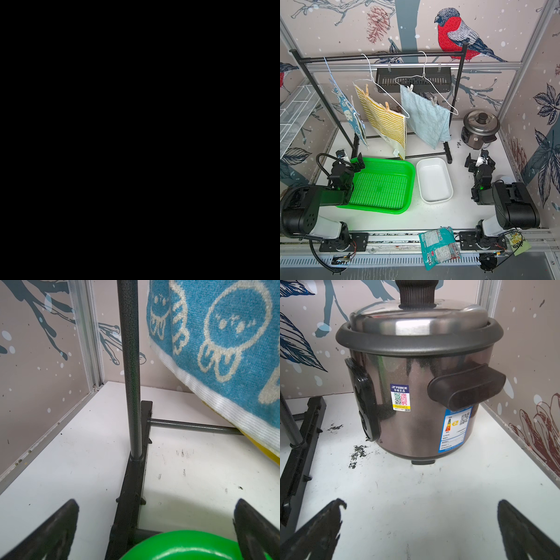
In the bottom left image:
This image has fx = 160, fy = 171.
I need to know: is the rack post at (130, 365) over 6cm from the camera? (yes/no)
yes
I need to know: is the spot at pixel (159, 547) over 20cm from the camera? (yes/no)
no
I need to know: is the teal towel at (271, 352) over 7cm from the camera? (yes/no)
yes
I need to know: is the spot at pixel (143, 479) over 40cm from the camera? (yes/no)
no
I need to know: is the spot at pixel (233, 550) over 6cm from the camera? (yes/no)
yes
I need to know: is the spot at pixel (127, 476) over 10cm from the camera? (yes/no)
yes
